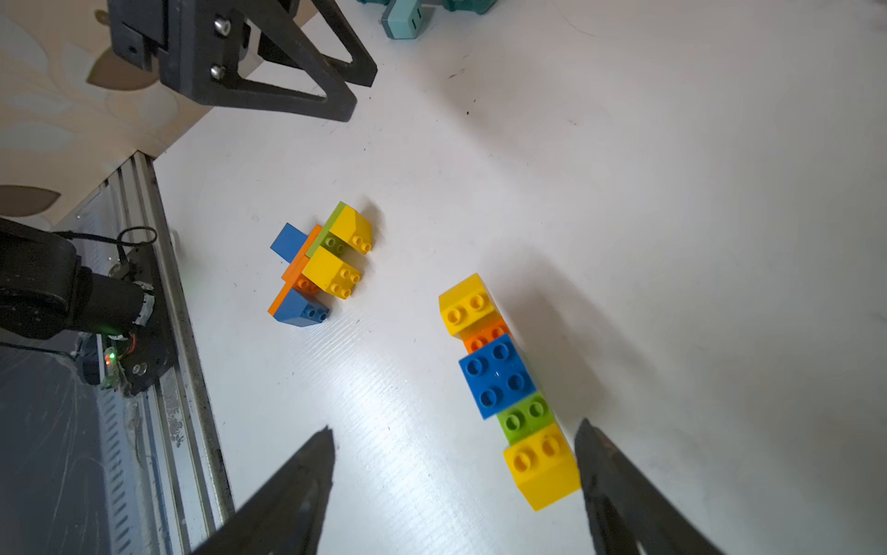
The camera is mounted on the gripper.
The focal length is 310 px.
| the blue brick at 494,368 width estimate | 3 centimeters |
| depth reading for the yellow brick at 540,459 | 16 centimeters |
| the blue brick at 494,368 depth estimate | 17 centimeters |
